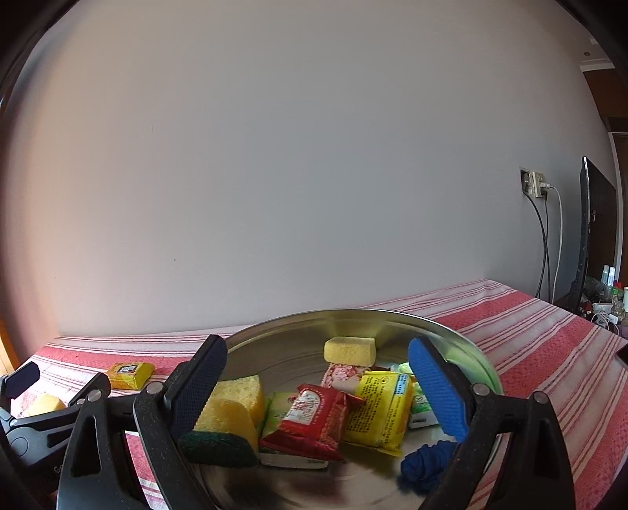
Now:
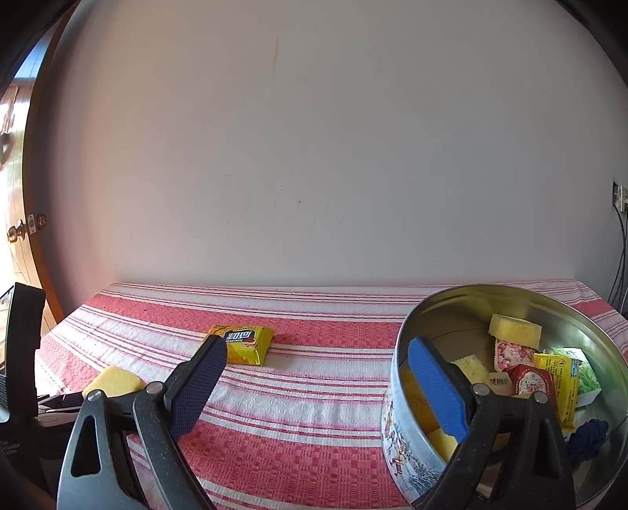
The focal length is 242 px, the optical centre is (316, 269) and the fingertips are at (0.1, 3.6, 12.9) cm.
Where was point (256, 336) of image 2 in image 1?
[137, 369]
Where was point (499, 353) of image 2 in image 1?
[329, 374]
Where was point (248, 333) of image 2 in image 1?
[134, 367]
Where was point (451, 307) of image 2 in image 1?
[294, 335]
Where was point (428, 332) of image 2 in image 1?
[260, 359]
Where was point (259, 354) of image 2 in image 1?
[137, 381]
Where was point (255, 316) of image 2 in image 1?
[147, 356]
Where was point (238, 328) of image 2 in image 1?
[129, 364]
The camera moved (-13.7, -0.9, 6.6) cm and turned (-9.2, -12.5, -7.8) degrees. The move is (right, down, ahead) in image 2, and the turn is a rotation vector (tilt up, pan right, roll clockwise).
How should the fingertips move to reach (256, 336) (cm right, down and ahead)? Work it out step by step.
Same point in image 1: (137, 369)
Lens distortion: too large to triangulate
Depth ≈ 24.4 cm
Right of the camera ≈ -6.4 cm
Down from the camera ≈ 7.2 cm
From the fingertips = (right, down, depth) - fingertips = (-6.4, 7.2, 24.4) - (0.1, 3.6, 12.9) = (-6.5, 3.6, 11.5) cm
Between the fingers? no
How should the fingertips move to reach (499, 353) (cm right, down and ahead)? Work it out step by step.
Same point in image 1: (329, 374)
Lens distortion: too large to triangulate
Depth ≈ 18.9 cm
Right of the camera ≈ 19.4 cm
Down from the camera ≈ 8.9 cm
From the fingertips = (right, down, depth) - fingertips = (19.4, 8.9, 18.9) - (0.1, 3.6, 12.9) = (19.3, 5.3, 6.0) cm
Between the fingers? no
